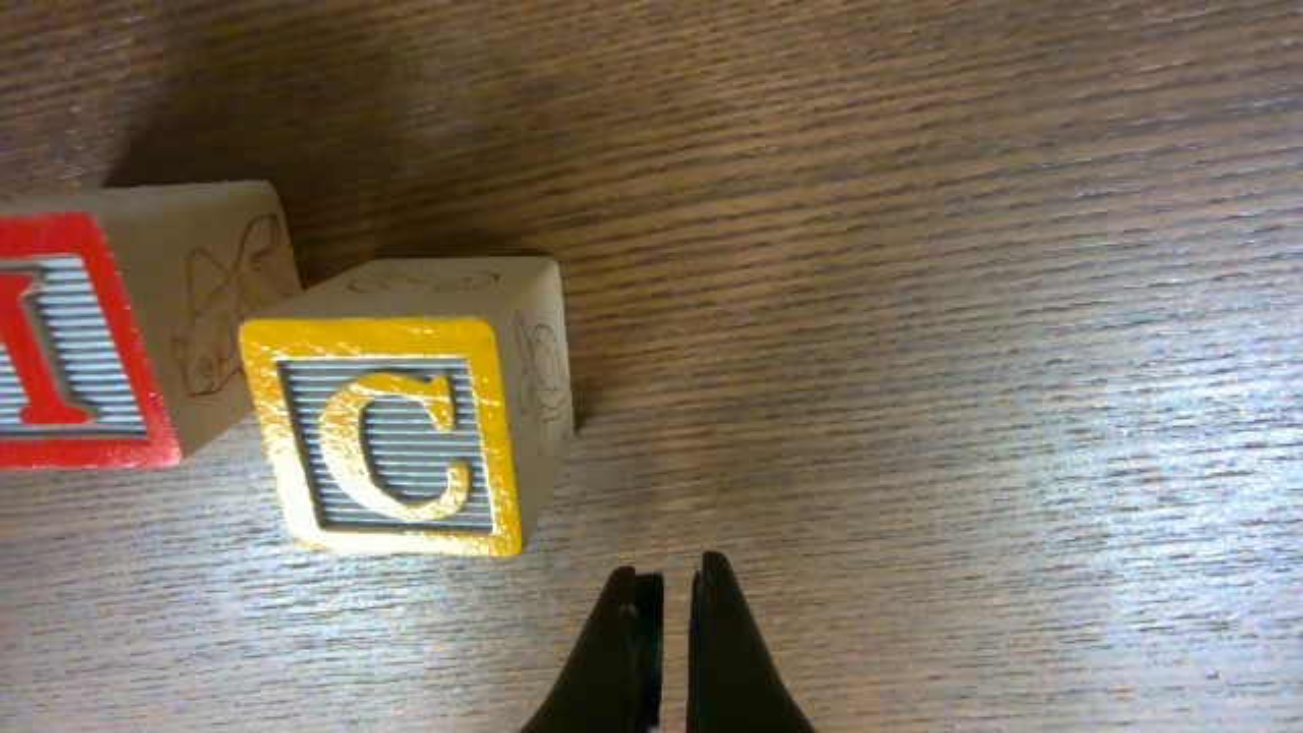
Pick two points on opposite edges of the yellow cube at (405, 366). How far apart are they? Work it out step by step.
True size ≈ 3.8 cm
Edges: (403, 260), (411, 549)
Apparent size = √((411 - 403)² + (549 - 260)²) = 289 px
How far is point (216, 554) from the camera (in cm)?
12.3
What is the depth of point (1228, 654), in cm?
10.8
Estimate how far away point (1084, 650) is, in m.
0.11
